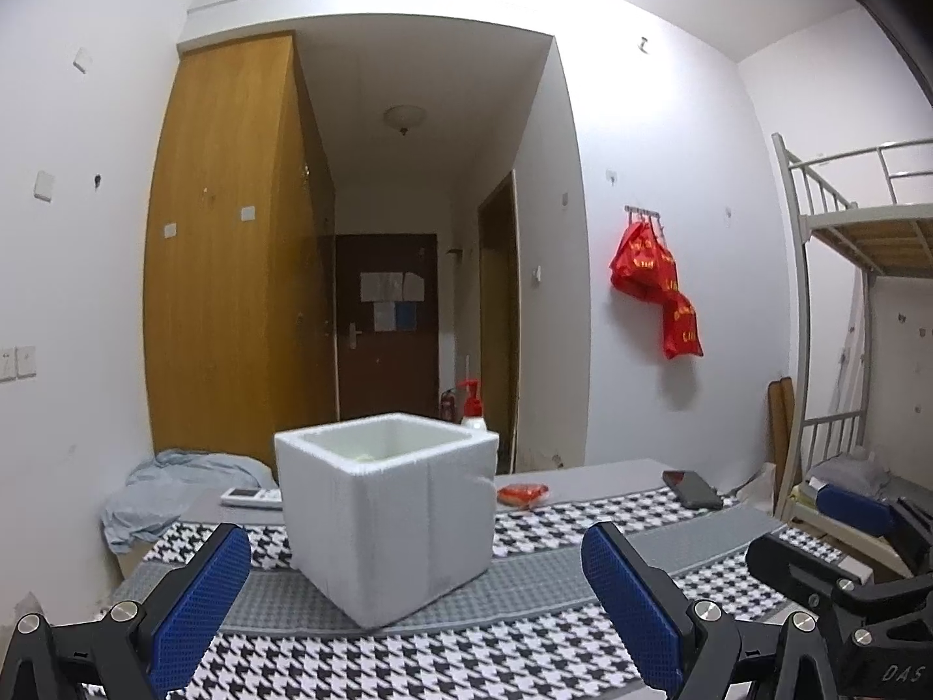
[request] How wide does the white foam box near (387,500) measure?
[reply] roughly 9.0 inches
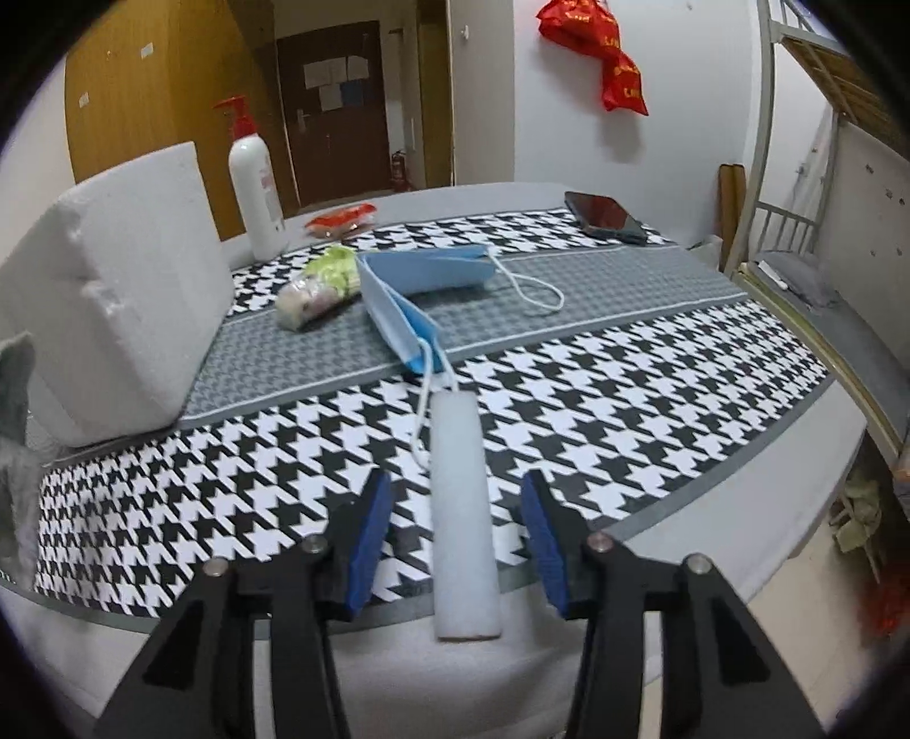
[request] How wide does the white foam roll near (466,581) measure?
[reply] roughly 0.9 inches
